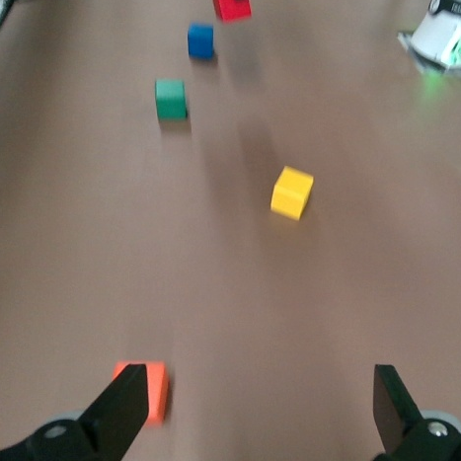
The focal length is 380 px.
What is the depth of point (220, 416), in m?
0.425
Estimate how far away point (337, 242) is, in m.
0.598
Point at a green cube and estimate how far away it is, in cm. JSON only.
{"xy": [170, 90], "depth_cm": 67.7}
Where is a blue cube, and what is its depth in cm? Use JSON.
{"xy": [200, 32], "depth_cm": 80.1}
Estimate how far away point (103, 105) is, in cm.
70.4
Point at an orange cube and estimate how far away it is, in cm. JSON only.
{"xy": [157, 371], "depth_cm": 40.2}
